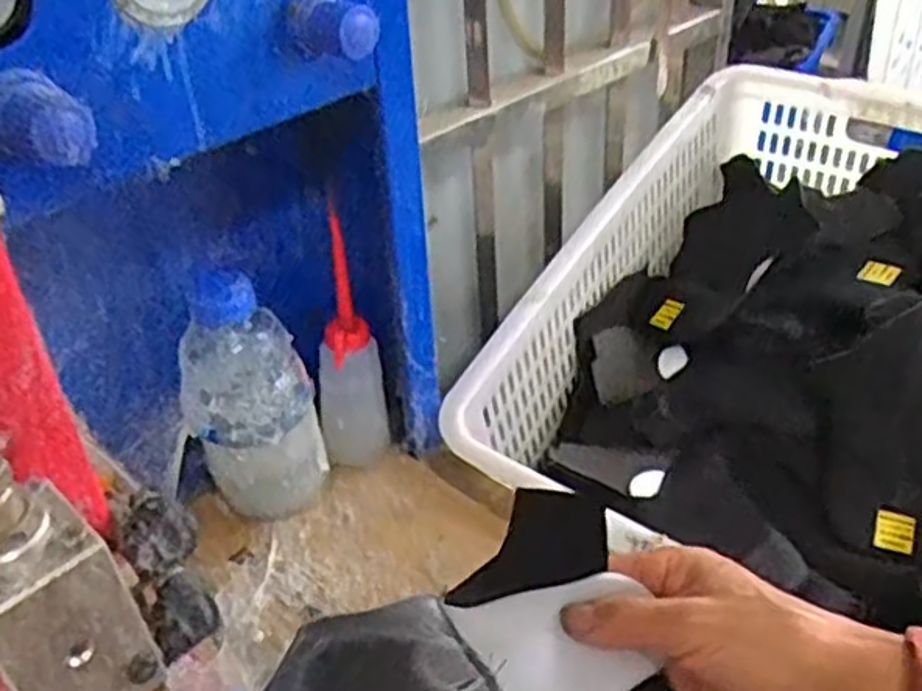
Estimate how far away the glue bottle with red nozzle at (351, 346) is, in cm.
66.3
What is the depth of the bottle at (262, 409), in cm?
63.7
